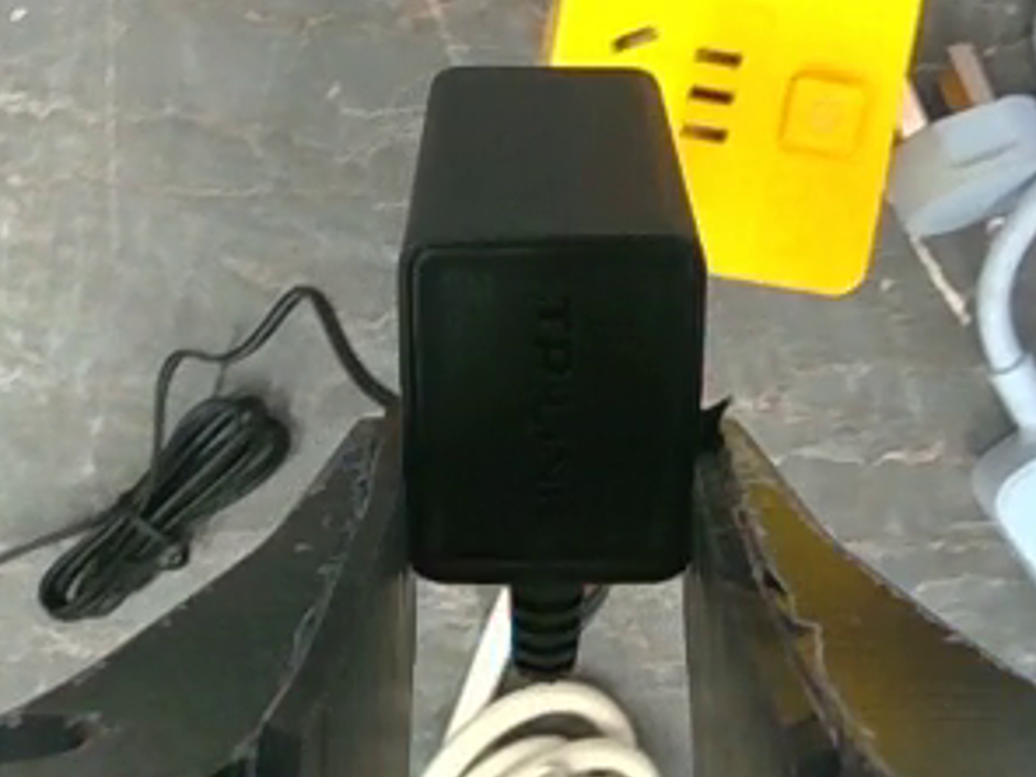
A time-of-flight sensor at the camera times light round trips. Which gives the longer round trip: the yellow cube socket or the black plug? The yellow cube socket.
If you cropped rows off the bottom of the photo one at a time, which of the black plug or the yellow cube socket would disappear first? The black plug.
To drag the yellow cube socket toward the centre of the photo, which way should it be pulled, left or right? Left.
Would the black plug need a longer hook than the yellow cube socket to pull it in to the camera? No.
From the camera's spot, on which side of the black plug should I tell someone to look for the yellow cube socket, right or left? Right.
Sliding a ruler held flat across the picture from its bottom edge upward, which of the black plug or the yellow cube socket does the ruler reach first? The black plug.
